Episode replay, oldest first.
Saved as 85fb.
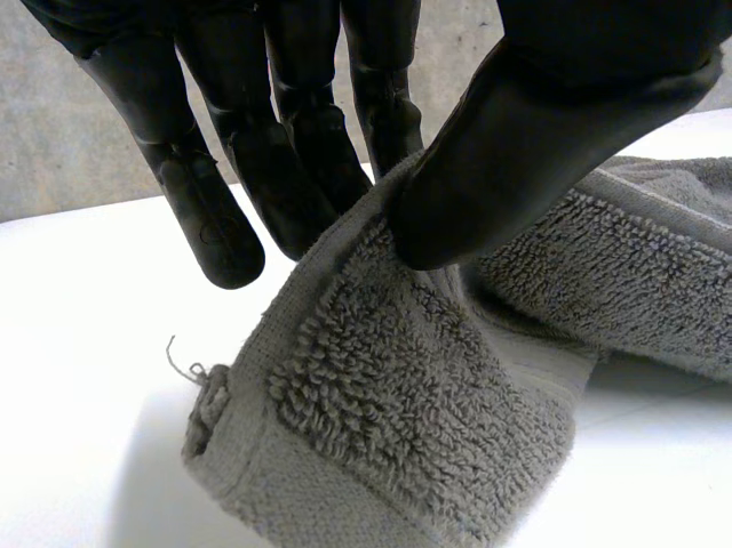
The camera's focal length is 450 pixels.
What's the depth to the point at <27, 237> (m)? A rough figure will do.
0.50
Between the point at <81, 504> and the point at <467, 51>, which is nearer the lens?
point at <81, 504>
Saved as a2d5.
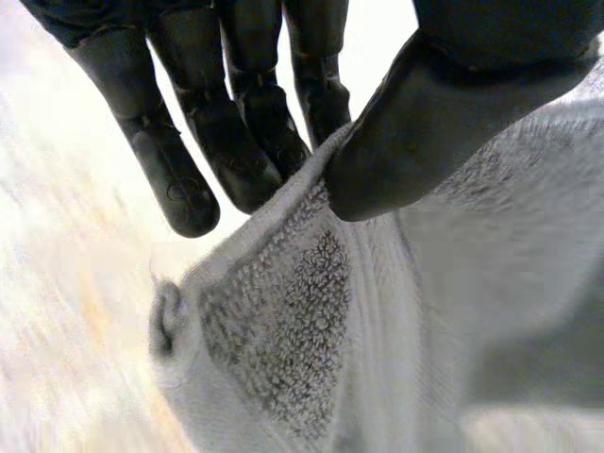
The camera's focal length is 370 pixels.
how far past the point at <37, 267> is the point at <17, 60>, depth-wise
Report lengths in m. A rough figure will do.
0.11
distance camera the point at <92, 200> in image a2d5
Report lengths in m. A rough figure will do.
0.53
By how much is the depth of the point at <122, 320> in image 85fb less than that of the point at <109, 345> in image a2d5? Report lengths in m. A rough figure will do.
0.15
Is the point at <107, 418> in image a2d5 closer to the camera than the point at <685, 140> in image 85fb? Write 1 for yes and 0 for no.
1
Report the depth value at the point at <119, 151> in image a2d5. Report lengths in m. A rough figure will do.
0.56
